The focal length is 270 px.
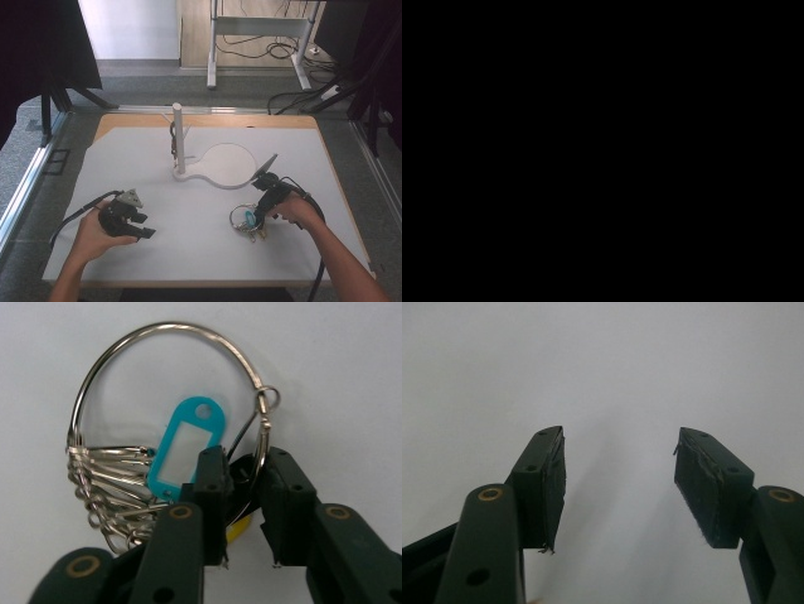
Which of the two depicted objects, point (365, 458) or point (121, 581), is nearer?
point (121, 581)

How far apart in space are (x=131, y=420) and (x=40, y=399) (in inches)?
1.89

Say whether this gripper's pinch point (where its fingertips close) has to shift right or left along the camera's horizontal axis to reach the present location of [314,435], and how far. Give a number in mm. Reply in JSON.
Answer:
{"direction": "right", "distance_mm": 30}

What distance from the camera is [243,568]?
0.13 m

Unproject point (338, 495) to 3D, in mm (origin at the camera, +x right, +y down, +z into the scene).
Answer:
(57, 18, 110)

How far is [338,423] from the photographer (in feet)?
0.34

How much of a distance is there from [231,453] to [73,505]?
8.7 centimetres

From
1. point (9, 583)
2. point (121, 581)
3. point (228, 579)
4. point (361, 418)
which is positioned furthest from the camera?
point (9, 583)

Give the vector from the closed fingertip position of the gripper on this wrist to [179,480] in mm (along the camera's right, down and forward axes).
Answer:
(-26, 5, 9)

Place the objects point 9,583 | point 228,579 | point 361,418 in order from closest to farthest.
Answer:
point 361,418
point 228,579
point 9,583

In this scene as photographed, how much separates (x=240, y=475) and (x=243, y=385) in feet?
0.13

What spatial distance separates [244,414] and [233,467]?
0.02m

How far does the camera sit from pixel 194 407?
108 millimetres

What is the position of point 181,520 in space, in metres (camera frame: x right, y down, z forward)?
(-0.005, 0.017, 0.068)

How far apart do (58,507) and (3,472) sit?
0.04 metres

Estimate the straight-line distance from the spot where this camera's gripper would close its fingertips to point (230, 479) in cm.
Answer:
2.2

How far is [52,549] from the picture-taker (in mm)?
153

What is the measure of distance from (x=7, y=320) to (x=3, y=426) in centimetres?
5.1

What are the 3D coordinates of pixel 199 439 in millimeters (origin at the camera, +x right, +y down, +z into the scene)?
(-1, -5, 114)

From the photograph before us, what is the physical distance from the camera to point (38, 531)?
0.15m

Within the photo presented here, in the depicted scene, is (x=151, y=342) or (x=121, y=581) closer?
(x=121, y=581)

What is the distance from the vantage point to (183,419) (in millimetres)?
110

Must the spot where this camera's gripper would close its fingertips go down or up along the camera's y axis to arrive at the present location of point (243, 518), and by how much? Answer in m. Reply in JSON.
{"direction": "down", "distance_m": 0.021}

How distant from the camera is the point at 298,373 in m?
0.10

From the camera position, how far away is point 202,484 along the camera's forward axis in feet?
0.25

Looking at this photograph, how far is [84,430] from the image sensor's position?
0.13 m
